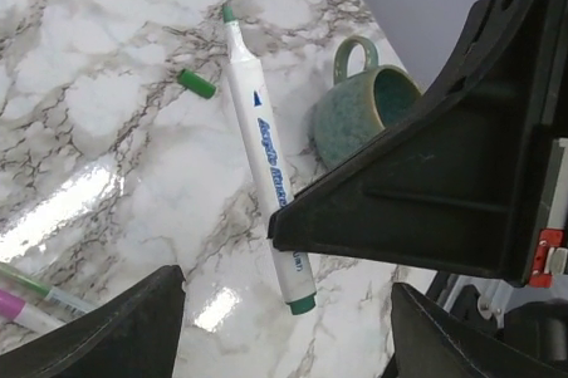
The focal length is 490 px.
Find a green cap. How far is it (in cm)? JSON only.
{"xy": [190, 79], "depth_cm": 40.0}
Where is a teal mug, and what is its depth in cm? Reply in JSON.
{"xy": [366, 102], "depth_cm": 42.4}
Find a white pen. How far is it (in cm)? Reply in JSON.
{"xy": [245, 73], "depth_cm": 16.4}
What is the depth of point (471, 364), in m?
0.083
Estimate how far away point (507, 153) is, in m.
0.167
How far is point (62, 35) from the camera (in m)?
0.348
